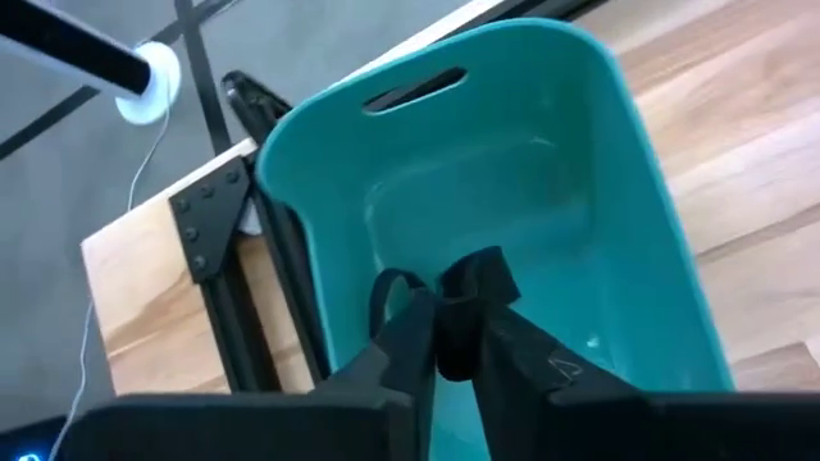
| the teal basket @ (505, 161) offset from fingertips | 0.037 m right, 0.017 m up and 0.118 m forward |
